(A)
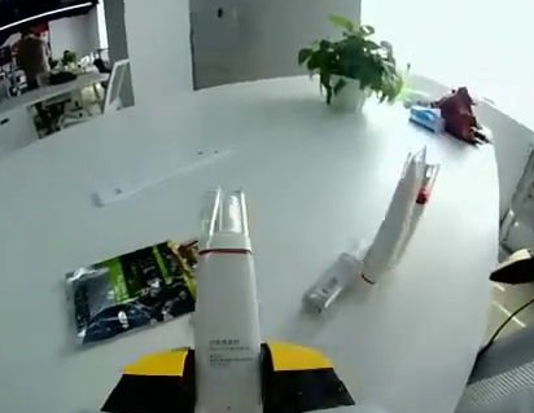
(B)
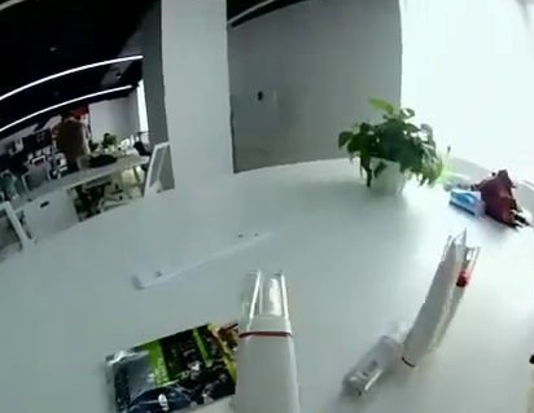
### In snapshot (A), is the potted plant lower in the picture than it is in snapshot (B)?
No

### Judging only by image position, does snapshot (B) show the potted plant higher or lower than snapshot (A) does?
Lower

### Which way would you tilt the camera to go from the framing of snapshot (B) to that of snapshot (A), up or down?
Down

